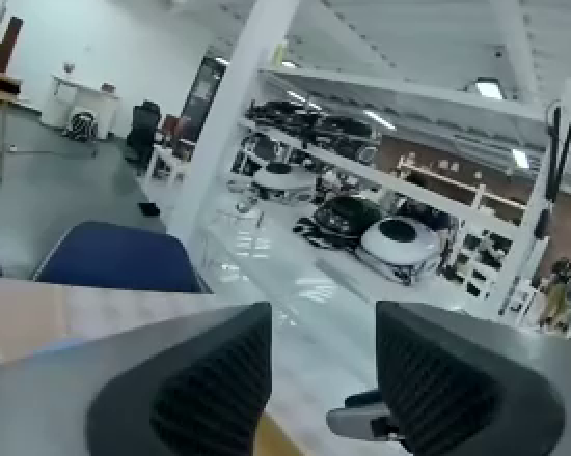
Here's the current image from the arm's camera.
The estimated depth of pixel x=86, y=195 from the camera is 106.3 inches.
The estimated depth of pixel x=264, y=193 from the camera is 76.0 inches.
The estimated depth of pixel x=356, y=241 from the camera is 57.9 inches.
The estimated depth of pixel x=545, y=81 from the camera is 85.0 inches.
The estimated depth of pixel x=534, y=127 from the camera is 36.3 inches.
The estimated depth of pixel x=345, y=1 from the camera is 96.7 inches.
